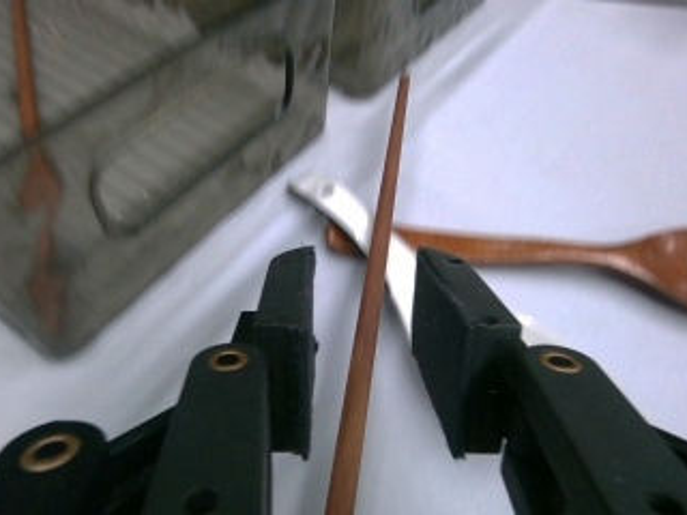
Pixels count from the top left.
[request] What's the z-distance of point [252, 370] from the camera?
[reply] 2.7 in
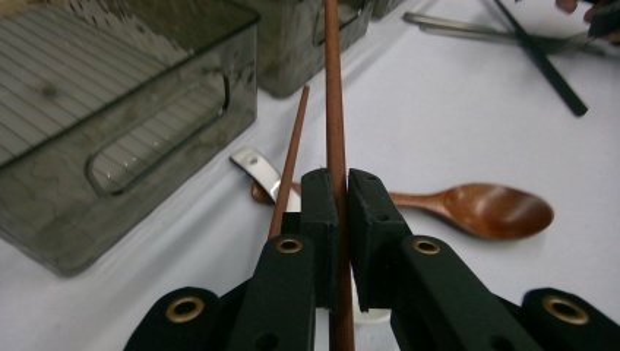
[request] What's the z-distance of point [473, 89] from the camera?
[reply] 11.7 in
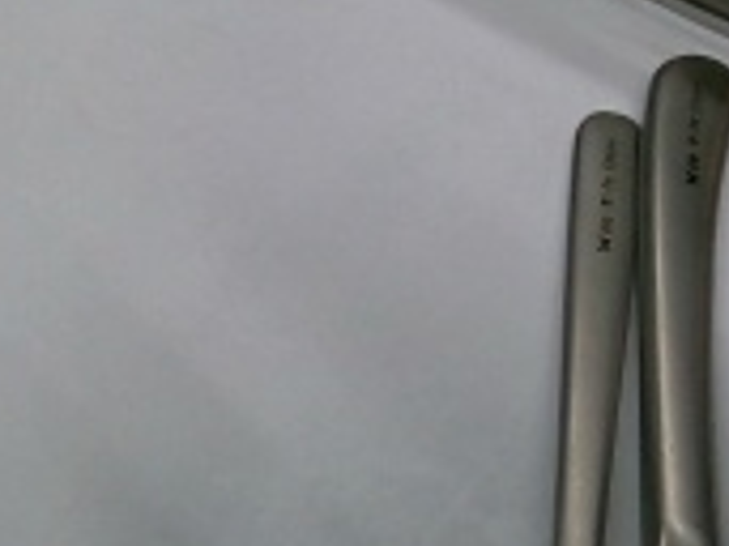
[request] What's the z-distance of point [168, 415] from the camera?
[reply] 6.0 in
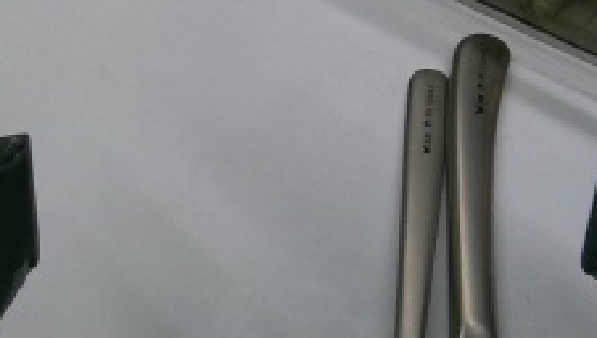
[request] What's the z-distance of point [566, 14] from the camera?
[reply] 7.7 in
